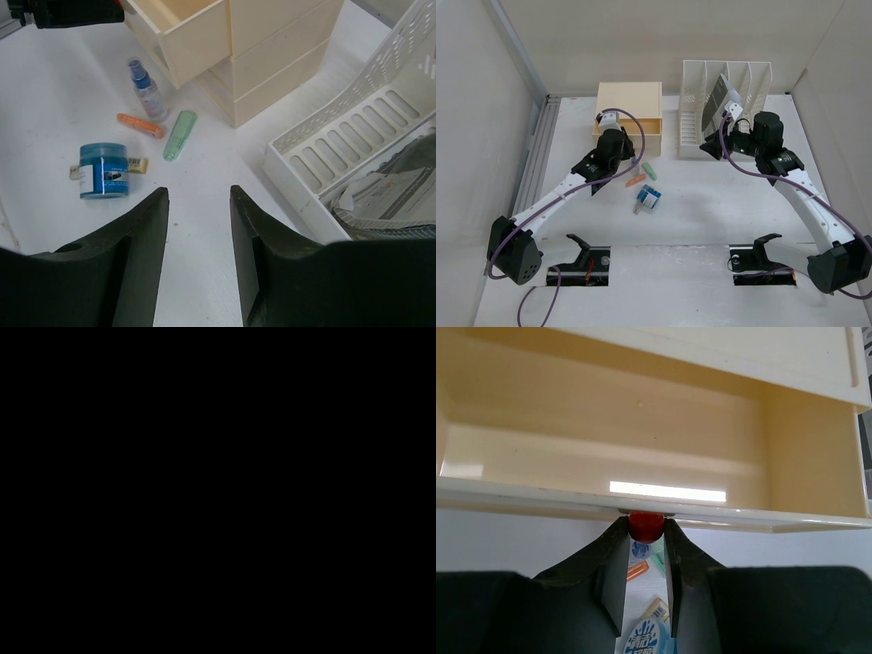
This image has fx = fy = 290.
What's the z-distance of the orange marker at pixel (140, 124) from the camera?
44.3 centimetres

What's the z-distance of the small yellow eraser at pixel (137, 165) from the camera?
42.8 centimetres

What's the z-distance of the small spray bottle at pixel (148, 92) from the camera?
39.1 centimetres

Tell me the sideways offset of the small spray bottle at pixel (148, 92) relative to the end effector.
Left 7.7 centimetres

